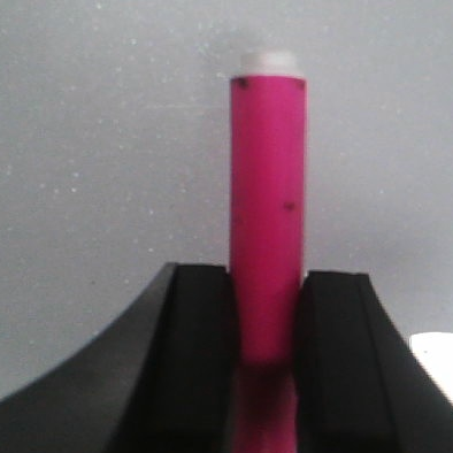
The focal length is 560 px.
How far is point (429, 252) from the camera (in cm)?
12.5
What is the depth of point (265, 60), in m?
0.11
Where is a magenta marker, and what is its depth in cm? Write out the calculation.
Pixel: (268, 91)
Opposite edges: (230, 269), (301, 269)
Span in pixels = 301 − 230 = 71 px
Actual span ≈ 1.4 cm
Distance = focal length × actual span ÷ span in pixels = 560 × 1.4 ÷ 71 = 11.0 cm
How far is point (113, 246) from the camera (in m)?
0.12
